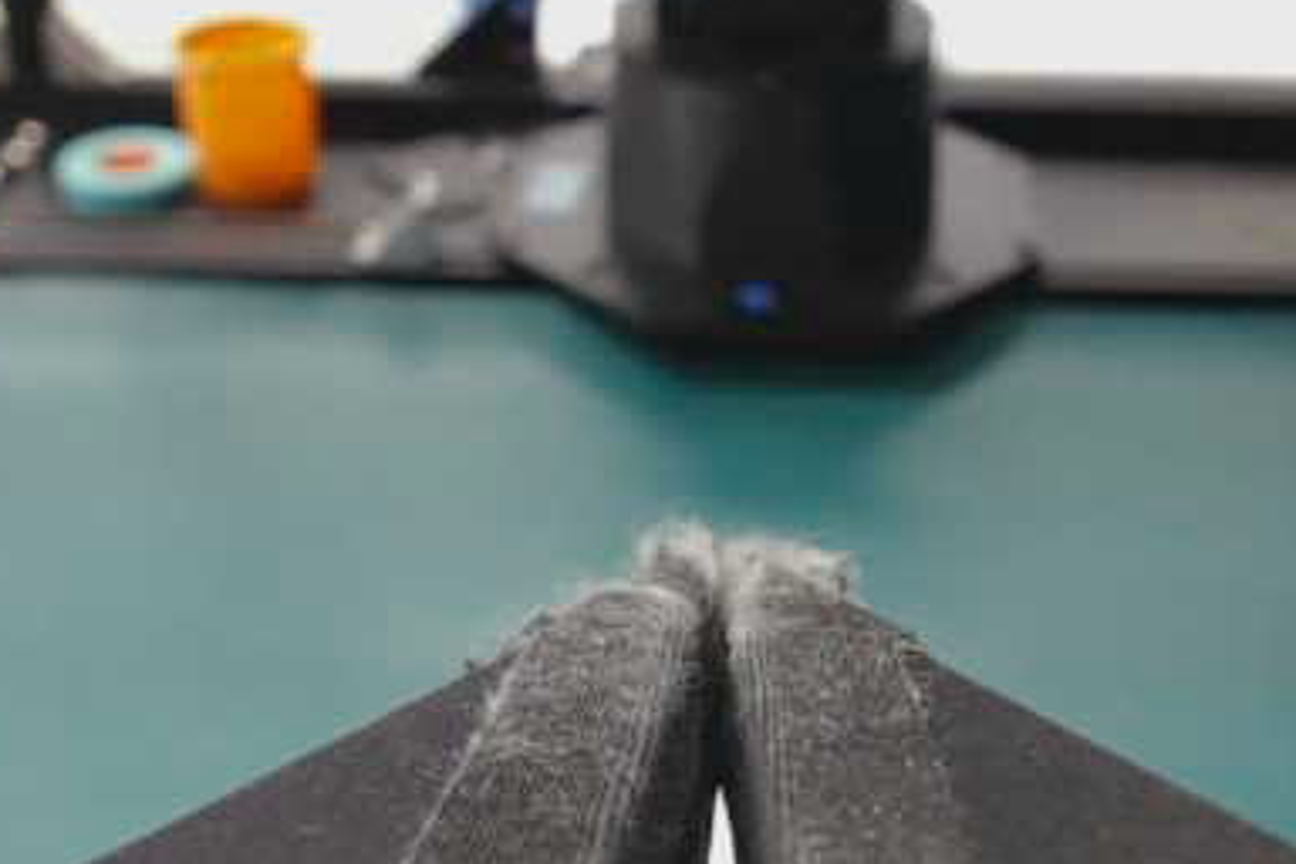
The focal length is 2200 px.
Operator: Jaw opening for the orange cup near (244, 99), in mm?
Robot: Best guess: 53 millimetres.
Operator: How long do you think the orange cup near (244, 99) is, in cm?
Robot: 7.9 centimetres end to end.
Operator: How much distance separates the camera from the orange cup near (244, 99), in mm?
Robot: Close to 861 millimetres.
